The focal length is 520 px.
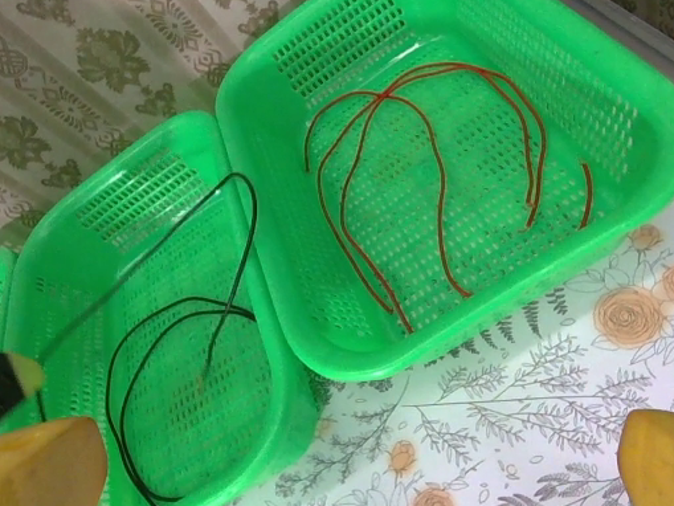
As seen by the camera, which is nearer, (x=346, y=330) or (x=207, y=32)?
(x=346, y=330)

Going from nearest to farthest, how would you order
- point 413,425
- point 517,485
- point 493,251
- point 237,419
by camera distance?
point 517,485 → point 413,425 → point 493,251 → point 237,419

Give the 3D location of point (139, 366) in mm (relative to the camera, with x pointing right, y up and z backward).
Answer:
(-192, -110, -512)

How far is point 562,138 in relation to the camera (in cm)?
39.2

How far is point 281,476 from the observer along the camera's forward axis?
392 mm

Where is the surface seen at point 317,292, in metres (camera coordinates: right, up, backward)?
(-0.014, -0.027, -0.367)

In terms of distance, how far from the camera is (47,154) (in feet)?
1.854

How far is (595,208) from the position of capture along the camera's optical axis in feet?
1.184

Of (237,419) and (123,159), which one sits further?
(123,159)

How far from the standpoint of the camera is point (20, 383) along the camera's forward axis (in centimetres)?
36.1

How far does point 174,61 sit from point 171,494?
411 millimetres

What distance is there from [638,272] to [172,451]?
0.392m

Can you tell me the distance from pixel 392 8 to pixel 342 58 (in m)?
0.070

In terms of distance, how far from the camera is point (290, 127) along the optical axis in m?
0.539

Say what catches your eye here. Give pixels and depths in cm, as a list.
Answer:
- floral tablecloth (525, 388): 33.4 cm

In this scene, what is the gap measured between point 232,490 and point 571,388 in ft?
0.701

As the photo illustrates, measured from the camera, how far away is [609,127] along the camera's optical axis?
329mm

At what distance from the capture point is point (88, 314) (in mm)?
551
